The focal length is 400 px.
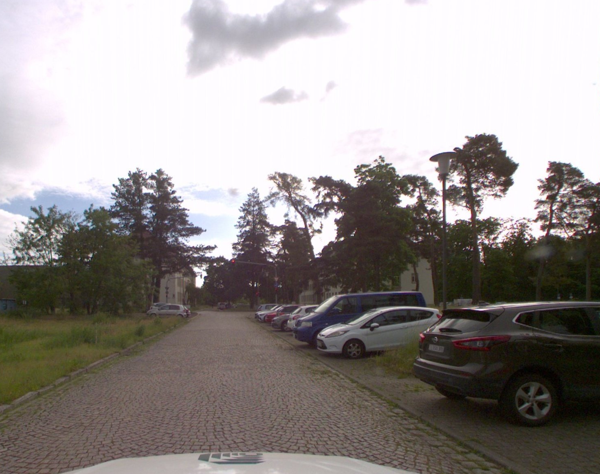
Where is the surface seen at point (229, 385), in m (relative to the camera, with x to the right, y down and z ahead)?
(-1.29, 2.66, 6.81)

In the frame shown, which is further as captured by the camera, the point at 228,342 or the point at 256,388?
the point at 228,342

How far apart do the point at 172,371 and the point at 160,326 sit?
15.0m

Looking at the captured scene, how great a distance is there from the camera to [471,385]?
545 cm

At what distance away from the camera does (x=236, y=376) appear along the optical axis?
7.79m

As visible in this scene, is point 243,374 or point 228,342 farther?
point 228,342

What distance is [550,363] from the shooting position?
221 inches

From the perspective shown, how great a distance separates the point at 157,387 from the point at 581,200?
70.6 metres

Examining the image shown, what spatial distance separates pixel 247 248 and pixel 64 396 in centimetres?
7267

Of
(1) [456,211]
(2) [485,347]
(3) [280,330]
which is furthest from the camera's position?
(1) [456,211]

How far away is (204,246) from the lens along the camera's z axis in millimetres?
57634

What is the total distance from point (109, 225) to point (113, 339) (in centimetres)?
2395

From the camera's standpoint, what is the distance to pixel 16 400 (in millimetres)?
5311

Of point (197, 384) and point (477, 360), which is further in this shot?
point (197, 384)

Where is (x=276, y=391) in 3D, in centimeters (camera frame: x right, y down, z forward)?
(-41, 259, 649)

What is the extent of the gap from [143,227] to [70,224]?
1936cm

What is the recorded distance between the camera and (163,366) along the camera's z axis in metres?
9.19

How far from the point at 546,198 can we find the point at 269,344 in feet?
217

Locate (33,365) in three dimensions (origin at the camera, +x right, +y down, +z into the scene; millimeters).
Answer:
(-6376, 2935, 8118)

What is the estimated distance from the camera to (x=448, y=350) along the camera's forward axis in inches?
230

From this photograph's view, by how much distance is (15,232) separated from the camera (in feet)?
104

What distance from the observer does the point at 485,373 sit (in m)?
5.46

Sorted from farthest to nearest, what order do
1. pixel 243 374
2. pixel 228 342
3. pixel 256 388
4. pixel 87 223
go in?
pixel 87 223
pixel 228 342
pixel 243 374
pixel 256 388
